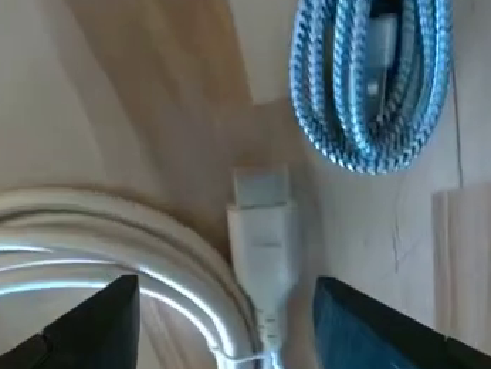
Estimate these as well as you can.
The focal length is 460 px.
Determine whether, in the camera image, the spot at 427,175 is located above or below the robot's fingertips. Above
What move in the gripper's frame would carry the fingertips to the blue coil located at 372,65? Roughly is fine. Right by 3 cm, up by 5 cm, forward by 2 cm
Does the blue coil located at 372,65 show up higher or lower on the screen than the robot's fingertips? Higher
